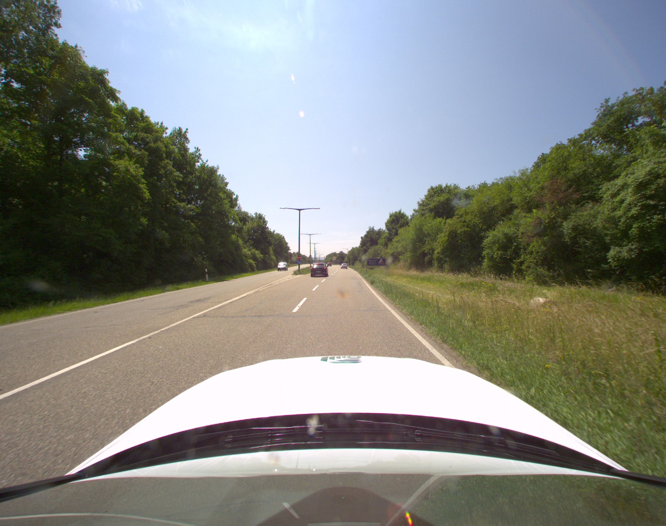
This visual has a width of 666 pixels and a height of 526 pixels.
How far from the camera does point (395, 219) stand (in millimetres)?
51991

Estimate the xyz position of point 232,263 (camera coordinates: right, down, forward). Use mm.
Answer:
(-16894, 285, 39913)

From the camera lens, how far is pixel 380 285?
1500cm

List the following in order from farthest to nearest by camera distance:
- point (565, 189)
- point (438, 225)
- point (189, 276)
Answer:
point (438, 225) > point (189, 276) > point (565, 189)

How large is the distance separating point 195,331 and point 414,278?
60.8 feet

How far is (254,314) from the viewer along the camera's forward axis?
7.56m

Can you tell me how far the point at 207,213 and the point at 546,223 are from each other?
3069 centimetres

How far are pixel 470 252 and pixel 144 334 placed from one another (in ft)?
83.7

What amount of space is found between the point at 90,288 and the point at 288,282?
12.0m

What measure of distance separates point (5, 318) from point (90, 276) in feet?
29.0

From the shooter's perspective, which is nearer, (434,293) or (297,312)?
(297,312)

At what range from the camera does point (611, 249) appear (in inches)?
489

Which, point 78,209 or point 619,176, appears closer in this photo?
point 619,176

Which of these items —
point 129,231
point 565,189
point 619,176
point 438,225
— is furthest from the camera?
point 438,225

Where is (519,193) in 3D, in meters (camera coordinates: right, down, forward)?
(14.71, -5.39, 20.10)

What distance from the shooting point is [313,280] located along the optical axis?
21.5m

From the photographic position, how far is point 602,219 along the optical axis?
1296 cm

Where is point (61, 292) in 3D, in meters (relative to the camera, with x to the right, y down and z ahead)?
(-14.34, 1.61, 12.95)

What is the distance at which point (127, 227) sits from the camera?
605 inches

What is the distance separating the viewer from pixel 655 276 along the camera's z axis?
442 inches

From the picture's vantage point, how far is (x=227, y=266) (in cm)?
3880

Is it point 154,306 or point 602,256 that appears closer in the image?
point 154,306

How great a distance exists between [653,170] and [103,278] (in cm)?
2949
